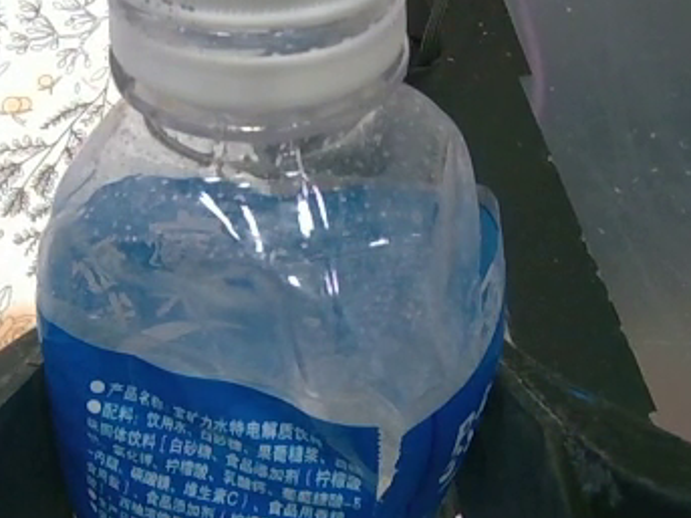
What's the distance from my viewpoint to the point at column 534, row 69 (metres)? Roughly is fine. 0.42 metres
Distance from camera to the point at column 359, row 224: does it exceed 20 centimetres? no
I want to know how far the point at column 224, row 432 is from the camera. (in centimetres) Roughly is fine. 9 centimetres
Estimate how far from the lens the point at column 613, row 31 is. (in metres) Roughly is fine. 0.45 metres
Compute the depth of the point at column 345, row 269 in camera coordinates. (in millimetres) 89 millimetres
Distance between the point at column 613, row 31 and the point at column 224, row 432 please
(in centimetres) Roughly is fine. 41 centimetres
